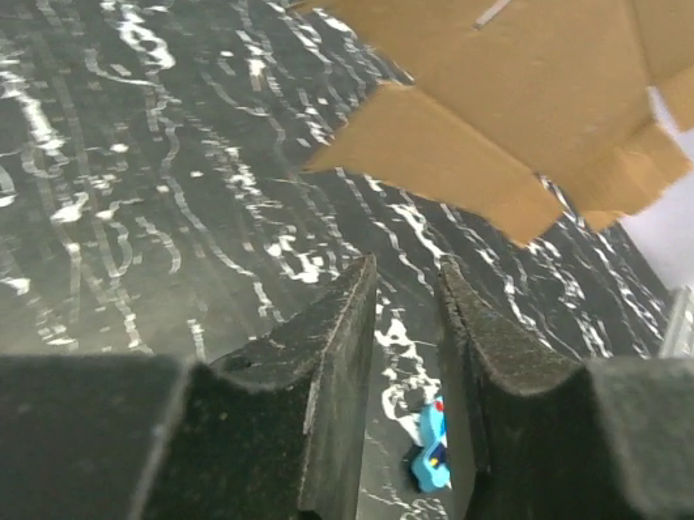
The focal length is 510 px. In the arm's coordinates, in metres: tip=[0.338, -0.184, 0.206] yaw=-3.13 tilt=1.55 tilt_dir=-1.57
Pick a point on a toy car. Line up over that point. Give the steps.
Toy car: at (431, 468)
Where the gripper would land: (171, 422)
Gap right in the picture: about 0.169 m
Gap up in the picture: about 0.000 m
Picture right, in the arm's axes = (cos(yaw), sin(yaw)) = (cos(-3.13), sin(-3.13)) = (-1.000, -0.012)
Picture up, in the arm's axes = (-sin(yaw), cos(yaw)) = (0.012, -1.000)
Move = gap right * picture right + gap up * picture up = 0.169 * (-1.000, -0.012) + 0.000 * (0.012, -1.000) = (-0.169, -0.002) m
Target = tip + move = (0.338, -0.184) + (-0.169, -0.002) = (0.169, -0.186) m
Length of the move = sqrt((-0.169)^2 + (-0.002)^2) = 0.169 m
Already lined up (within 0.02 m)? 0.169 >= 0.02, so no
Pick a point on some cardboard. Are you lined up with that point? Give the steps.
Cardboard: at (532, 11)
Where the gripper would land: (171, 422)
Gap right in the picture: about 0.017 m
Gap up in the picture: about 0.096 m
Picture right, in the arm's axes = (cos(yaw), sin(yaw)) = (cos(-3.13), sin(-3.13)) = (-1.000, -0.012)
Picture up, in the arm's axes = (-sin(yaw), cos(yaw)) = (0.012, -1.000)
Move = gap right * picture right + gap up * picture up = 0.017 * (-1.000, -0.012) + 0.096 * (0.012, -1.000) = (-0.016, -0.096) m
Target = tip + move = (0.338, -0.184) + (-0.016, -0.096) = (0.322, -0.280) m
Length of the move = sqrt((-0.016)^2 + (-0.096)^2) = 0.097 m
Lined up (within 0.02 m)? 0.097 >= 0.02, so no
